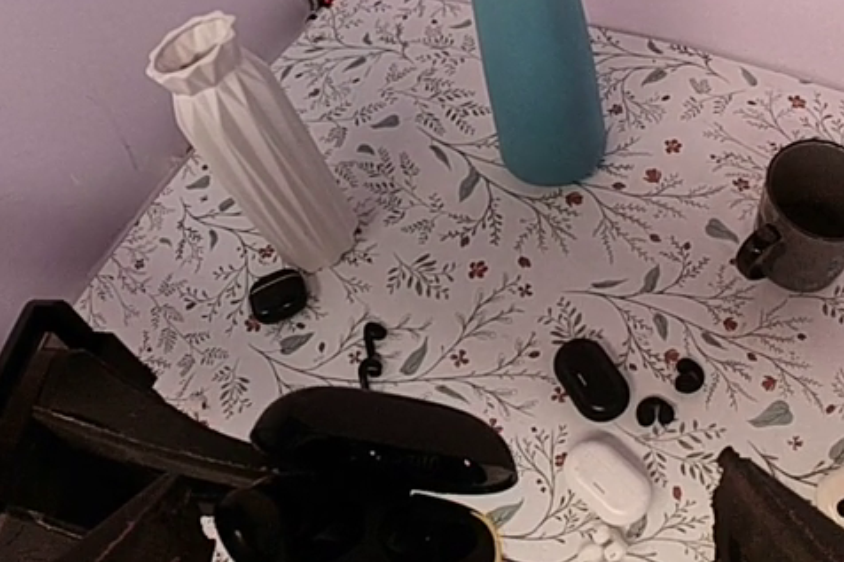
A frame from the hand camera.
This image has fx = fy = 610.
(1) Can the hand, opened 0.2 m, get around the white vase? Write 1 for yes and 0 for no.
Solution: 1
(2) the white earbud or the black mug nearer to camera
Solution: white earbud
